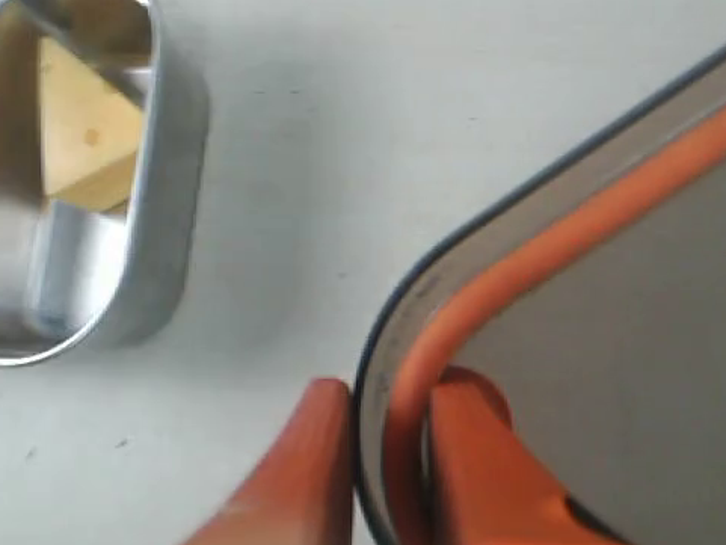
Judging from the image, how far is the spot at 227,257 from the spot at 184,316?
A: 0.06 m
B: 0.03 m
Answer: B
Which sits further from the lens, the spot at 329,369 or the spot at 495,432?
A: the spot at 495,432
B: the spot at 329,369
Answer: B
At what distance from the camera does the spot at 462,491 appear?
A: 0.04 m
B: 0.08 m
C: 0.17 m
D: 0.02 m
Answer: B
I need the actual distance from the spot at 329,369 to the spot at 551,76, not the on-screen one.
A: 0.29 m
B: 0.14 m
Answer: B
What's the spatial distance between the spot at 193,313 and the spot at 495,432?
A: 0.63 m
B: 0.22 m
C: 0.38 m
Answer: B
Depth estimate for the spot at 184,316, please.
A: 0.61 m
B: 0.30 m
Answer: B
